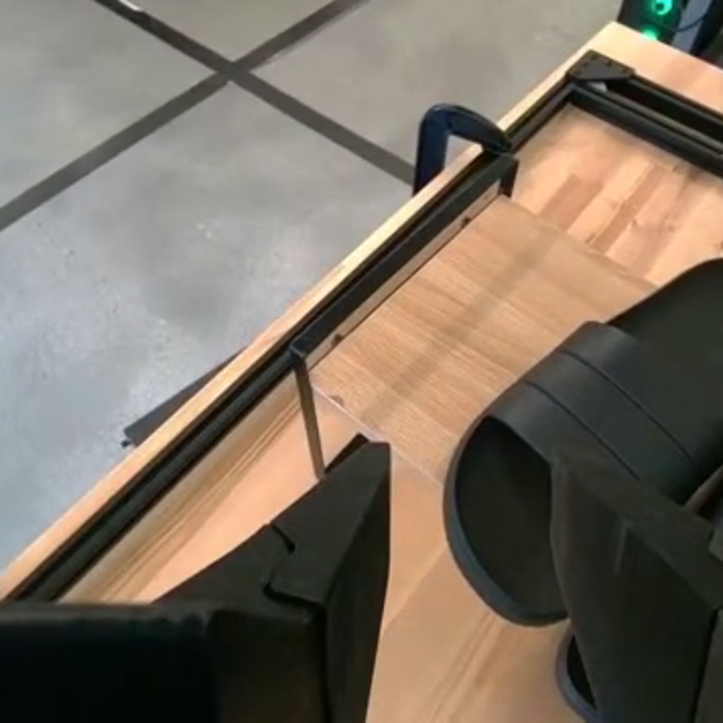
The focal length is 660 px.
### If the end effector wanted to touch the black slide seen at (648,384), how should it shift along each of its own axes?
9.6 centimetres to the right, then 6.0 centimetres down, then 19.1 centimetres forward.

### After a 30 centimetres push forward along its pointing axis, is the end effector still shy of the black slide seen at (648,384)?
No.

